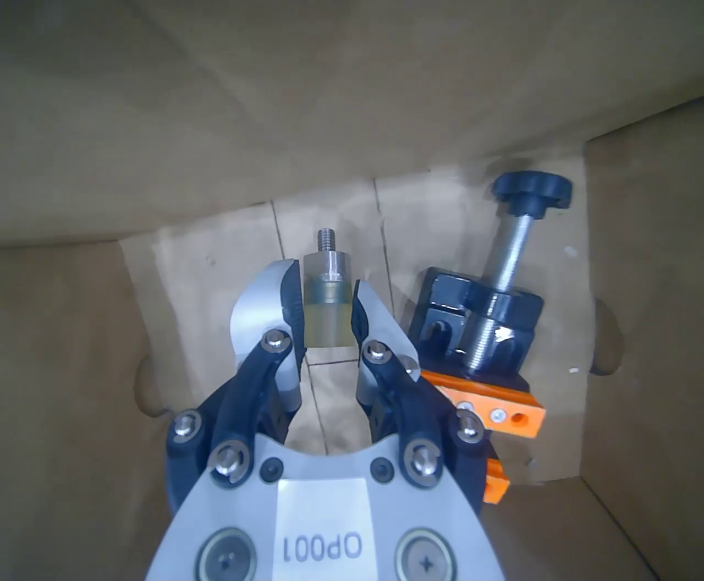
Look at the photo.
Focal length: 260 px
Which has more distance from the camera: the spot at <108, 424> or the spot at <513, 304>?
The spot at <108, 424> is the farther one.
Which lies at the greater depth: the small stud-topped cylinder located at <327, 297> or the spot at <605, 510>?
That's the spot at <605, 510>.
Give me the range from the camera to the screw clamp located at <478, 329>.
Close to 13.1 centimeters.
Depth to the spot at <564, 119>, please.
I'd say 8.9 centimeters.
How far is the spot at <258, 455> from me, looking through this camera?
6.3 centimeters from the camera.
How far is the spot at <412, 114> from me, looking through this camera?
It's about 7.2 centimeters away.
